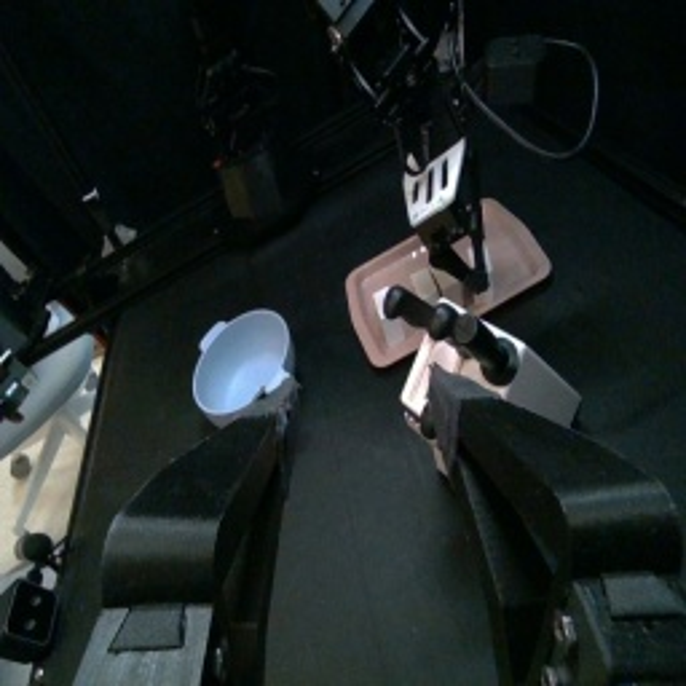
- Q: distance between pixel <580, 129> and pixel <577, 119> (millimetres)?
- roughly 13 mm
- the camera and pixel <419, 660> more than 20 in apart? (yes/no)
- no
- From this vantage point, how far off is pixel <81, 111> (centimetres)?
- roughly 78.1 cm
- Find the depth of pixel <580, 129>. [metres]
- roughly 0.600 m
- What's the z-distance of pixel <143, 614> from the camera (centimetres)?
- roughly 7.0 cm
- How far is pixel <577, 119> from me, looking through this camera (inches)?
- roughly 23.8 in
